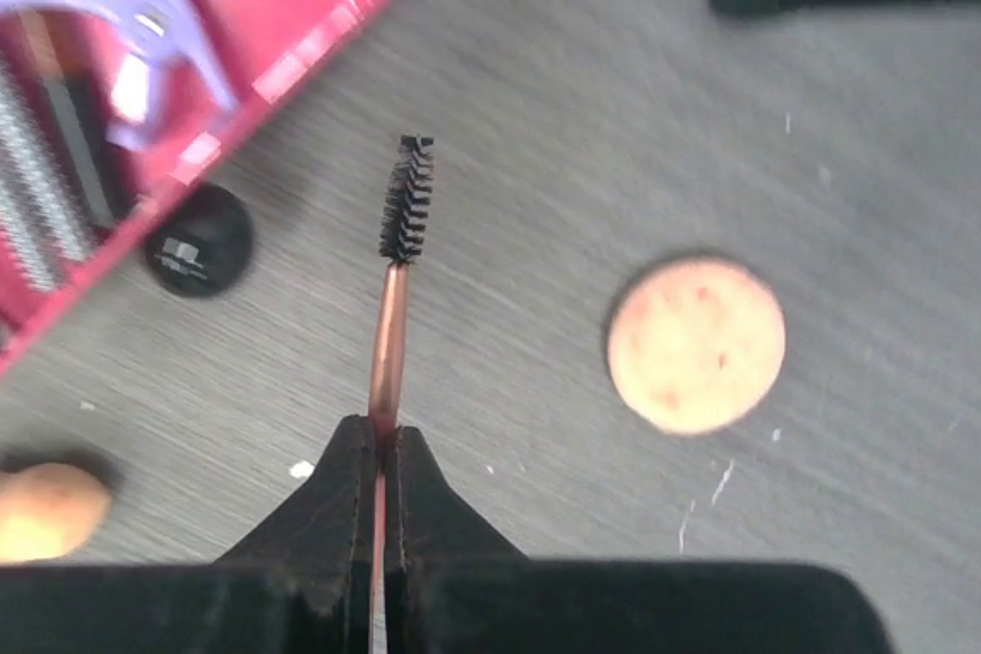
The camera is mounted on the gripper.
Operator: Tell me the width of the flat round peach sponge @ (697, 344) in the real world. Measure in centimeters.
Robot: Something like 6.0 cm.
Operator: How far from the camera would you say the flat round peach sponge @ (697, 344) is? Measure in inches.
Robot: Roughly 9.8 in from the viewpoint.
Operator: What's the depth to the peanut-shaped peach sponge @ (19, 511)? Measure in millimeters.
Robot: Somewhere near 248 mm.
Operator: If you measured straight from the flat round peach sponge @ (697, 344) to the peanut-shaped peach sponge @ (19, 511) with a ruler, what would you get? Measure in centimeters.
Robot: About 23.5 cm, straight-line.
